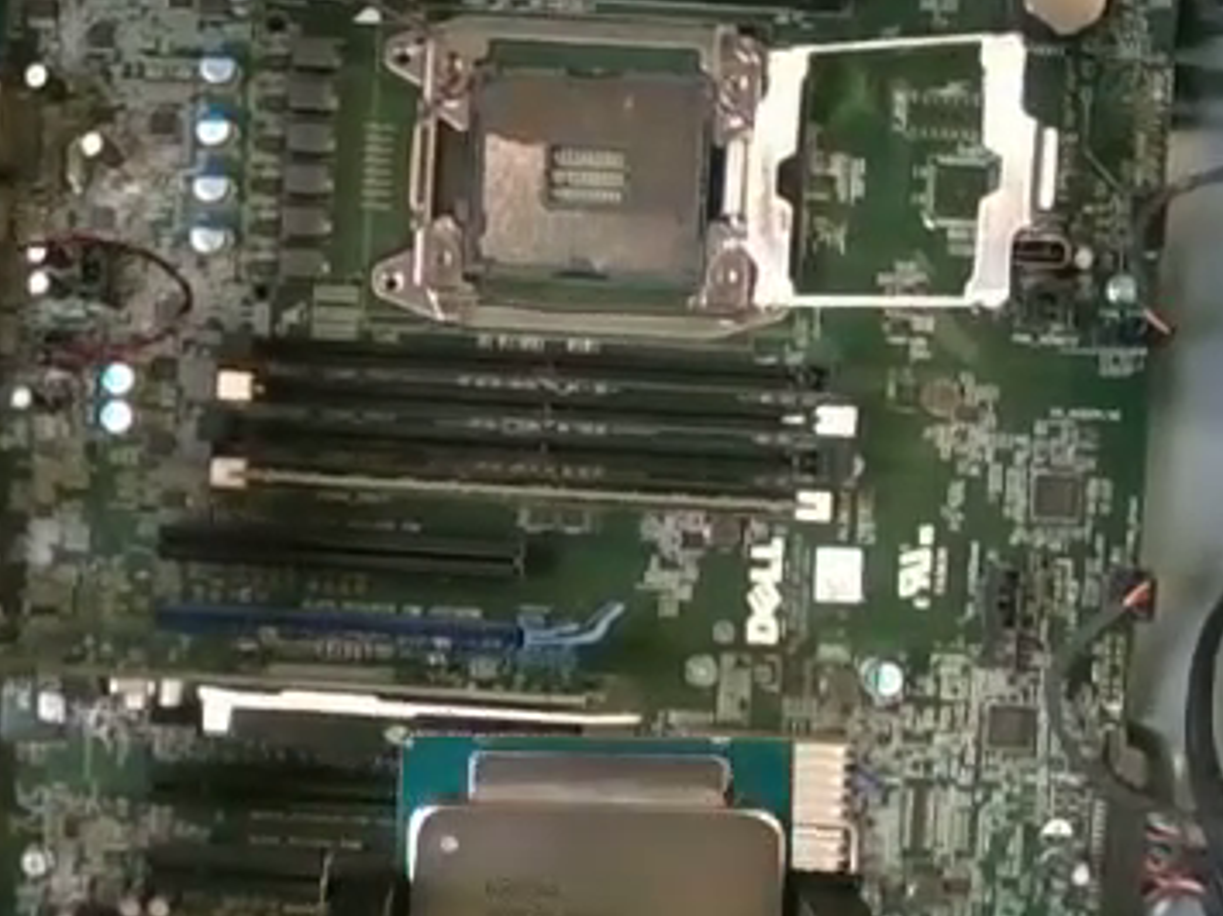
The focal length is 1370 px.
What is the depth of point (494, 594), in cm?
34.2
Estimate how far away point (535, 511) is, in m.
0.34
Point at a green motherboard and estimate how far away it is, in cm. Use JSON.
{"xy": [580, 308], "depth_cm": 33.7}
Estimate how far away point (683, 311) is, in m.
0.34
